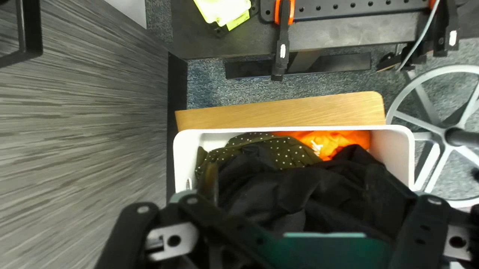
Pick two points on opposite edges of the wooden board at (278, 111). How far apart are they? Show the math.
Physical size ≈ 45.0 cm
Opposite edges: (176, 115), (383, 107)
Size in pixels = √((383 - 176)² + (115 - 107)²) = 207 px
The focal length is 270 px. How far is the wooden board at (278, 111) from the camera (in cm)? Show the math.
Distance from the camera = focal length × physical size / size in pixels = 270 × 45.0 / 207 = 58.7 cm
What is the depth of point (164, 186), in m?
1.03
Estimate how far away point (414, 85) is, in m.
1.04
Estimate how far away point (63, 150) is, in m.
0.51
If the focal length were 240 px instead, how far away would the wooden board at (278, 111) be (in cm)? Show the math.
Distance from the camera = focal length × physical size / size in pixels = 240 × 45.0 / 207 = 52.2 cm
